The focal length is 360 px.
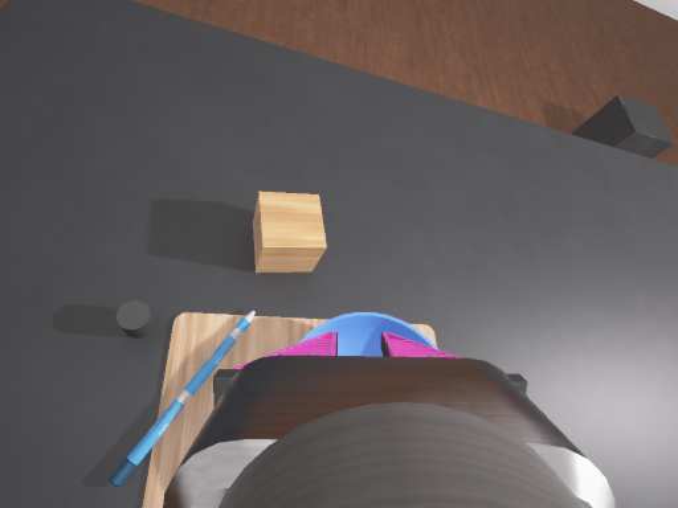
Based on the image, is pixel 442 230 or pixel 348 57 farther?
pixel 348 57

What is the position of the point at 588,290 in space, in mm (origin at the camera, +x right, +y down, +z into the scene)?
(313, 46, 451)

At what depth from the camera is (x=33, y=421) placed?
0.774 feet

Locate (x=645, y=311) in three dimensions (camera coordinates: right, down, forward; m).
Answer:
(0.398, 0.075, 0.467)

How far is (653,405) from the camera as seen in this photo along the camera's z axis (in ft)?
1.32

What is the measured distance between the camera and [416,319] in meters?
0.36

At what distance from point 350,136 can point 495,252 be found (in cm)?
22.4

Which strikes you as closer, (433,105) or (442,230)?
(442,230)

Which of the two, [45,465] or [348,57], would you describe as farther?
[348,57]

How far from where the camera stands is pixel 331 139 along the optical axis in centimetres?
42.7

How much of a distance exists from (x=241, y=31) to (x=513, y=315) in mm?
1979

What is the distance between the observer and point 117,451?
0.24 metres

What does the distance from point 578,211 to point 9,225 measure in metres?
0.65

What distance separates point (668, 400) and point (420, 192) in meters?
0.37

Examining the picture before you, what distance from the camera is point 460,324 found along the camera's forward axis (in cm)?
37.0

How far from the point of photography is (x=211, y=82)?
0.41 metres

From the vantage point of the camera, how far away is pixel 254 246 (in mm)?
332
